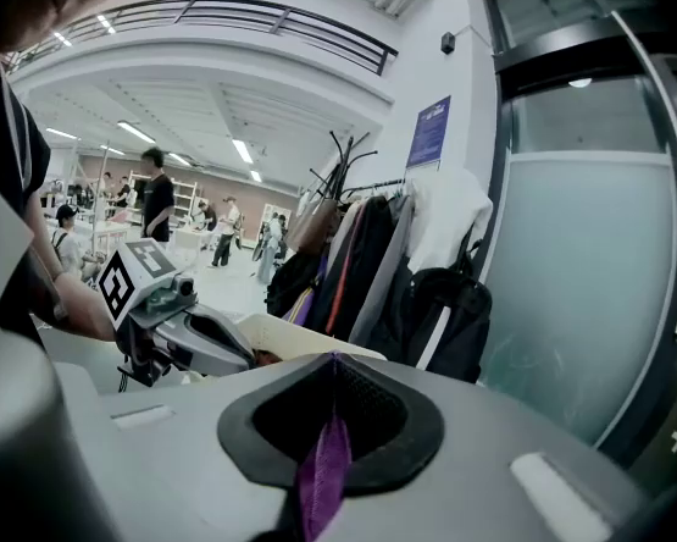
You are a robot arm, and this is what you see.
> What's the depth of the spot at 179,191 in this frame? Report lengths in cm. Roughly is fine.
~402 cm
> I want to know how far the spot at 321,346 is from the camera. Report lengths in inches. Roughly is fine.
~18 in
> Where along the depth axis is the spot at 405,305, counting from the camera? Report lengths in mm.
~507 mm
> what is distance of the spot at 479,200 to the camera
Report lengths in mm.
~478 mm
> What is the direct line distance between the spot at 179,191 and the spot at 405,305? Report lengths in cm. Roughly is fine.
~634 cm
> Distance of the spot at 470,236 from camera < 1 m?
yes
